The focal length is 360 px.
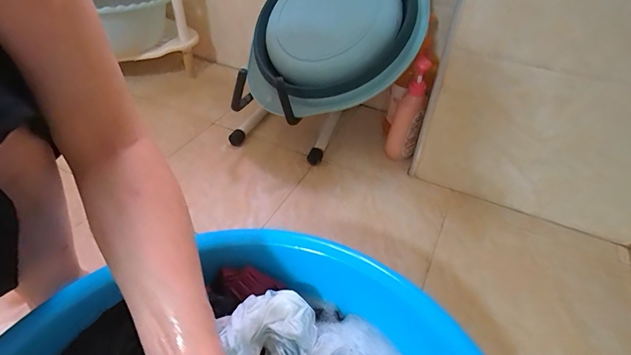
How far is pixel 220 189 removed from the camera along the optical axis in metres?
0.734

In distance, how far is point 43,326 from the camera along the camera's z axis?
13.09 inches

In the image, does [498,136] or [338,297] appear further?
[498,136]

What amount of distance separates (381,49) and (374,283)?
0.463 meters

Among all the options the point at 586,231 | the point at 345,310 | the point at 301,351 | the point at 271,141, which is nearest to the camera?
the point at 301,351

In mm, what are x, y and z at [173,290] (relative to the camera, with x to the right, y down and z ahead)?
(-111, 88, 278)

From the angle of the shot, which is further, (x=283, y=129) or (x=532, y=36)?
(x=283, y=129)

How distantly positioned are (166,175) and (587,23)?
63.2 cm

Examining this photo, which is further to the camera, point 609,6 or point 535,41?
point 535,41

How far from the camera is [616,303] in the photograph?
22.59 inches

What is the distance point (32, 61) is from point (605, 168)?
0.752m

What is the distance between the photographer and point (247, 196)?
2.371 ft

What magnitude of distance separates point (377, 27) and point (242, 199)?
42.9 centimetres

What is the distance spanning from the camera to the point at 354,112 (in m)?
0.961

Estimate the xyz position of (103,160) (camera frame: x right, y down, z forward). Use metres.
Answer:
(-0.170, -0.014, 0.285)

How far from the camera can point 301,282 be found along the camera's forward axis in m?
0.445

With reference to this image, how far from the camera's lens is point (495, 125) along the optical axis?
2.082ft

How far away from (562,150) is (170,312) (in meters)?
0.630

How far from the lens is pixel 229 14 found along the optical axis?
0.998 metres

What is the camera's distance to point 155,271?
278 millimetres

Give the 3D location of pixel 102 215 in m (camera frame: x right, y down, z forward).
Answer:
(-0.176, 0.031, 0.294)

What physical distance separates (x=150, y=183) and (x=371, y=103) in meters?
0.760

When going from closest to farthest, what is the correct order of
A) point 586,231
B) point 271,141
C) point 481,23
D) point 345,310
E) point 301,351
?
point 301,351
point 345,310
point 481,23
point 586,231
point 271,141
